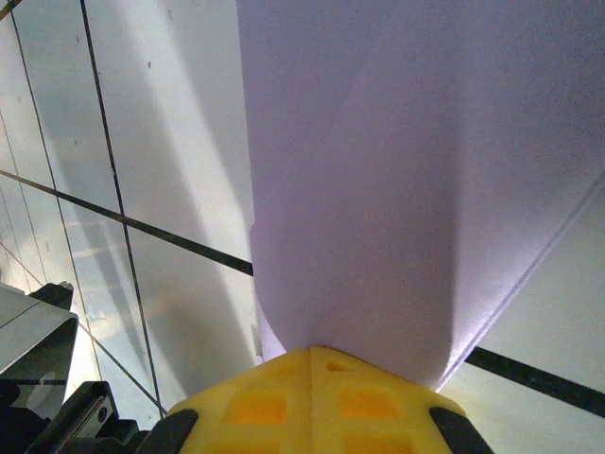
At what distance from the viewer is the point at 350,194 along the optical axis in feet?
0.24

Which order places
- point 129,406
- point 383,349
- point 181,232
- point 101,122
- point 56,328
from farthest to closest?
1. point 129,406
2. point 101,122
3. point 181,232
4. point 56,328
5. point 383,349

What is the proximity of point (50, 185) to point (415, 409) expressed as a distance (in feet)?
0.82

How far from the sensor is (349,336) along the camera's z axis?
0.271ft

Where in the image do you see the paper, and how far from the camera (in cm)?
(416,170), 6.3 cm

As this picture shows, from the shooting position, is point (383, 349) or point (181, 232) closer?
point (383, 349)

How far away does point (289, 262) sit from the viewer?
9.0cm

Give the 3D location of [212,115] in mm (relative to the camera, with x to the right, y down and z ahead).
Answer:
(-24, -30, 98)

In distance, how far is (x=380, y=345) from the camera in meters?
0.08

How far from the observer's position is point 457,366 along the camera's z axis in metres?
0.07

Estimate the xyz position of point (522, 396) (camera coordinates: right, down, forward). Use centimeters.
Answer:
(3.6, 2.7, 6.1)

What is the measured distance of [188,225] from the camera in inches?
4.82

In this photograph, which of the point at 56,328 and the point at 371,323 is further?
the point at 56,328

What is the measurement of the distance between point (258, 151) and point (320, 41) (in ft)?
0.10

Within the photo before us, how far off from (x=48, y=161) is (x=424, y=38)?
0.24m

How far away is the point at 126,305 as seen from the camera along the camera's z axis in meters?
0.19

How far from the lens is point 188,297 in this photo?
0.446ft

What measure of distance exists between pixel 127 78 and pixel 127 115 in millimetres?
13
